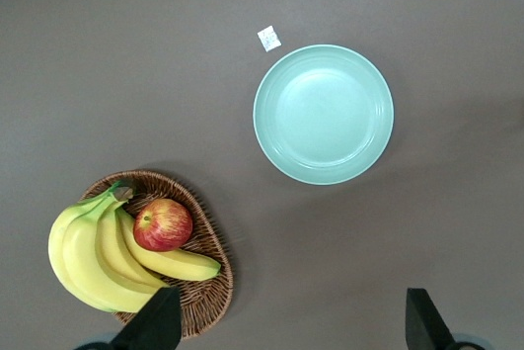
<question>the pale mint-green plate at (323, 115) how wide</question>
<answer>Around 20 centimetres, I'd say.</answer>
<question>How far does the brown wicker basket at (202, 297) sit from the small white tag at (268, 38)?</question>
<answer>~41 centimetres</answer>
